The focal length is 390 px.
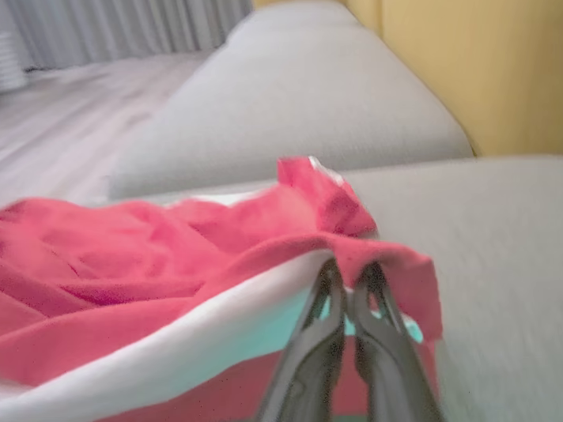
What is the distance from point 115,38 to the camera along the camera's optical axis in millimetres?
3539

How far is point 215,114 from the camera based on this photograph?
662 mm

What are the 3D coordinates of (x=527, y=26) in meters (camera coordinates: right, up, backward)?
(0.294, 0.224, -0.439)

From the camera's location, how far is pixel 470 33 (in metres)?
0.582

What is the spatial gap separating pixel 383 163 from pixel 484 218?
0.262 metres

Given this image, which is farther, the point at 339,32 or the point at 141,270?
the point at 339,32

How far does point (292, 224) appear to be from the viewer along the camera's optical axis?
0.281 m

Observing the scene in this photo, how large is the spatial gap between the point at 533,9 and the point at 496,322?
413mm

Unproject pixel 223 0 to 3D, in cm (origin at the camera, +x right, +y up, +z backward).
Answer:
(-45.0, 168.4, -334.2)

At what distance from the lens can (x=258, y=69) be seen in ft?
2.877

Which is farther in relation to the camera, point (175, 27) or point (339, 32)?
point (175, 27)

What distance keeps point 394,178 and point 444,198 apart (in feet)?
0.215

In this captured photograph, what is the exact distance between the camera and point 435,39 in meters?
0.757

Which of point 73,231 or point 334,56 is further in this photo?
point 334,56

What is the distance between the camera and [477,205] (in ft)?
1.018

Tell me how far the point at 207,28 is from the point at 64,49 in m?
1.196

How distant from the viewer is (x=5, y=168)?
67.15 inches
